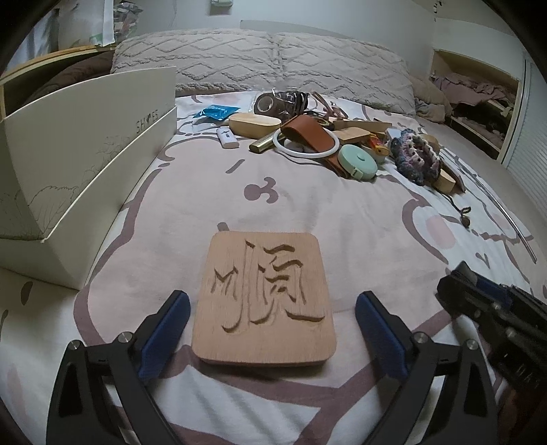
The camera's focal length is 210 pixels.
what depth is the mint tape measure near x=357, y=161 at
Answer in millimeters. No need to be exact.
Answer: Approximately 209 mm.
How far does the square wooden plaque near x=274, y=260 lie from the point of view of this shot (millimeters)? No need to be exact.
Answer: Approximately 108 mm.
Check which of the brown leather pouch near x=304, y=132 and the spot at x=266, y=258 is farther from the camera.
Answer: The brown leather pouch near x=304, y=132.
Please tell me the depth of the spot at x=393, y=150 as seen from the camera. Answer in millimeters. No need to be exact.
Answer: Approximately 244 mm.
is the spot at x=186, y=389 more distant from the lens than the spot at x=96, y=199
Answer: No.
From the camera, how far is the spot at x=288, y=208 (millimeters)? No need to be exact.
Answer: Approximately 161 mm.
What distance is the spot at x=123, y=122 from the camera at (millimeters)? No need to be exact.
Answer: Approximately 133 mm.
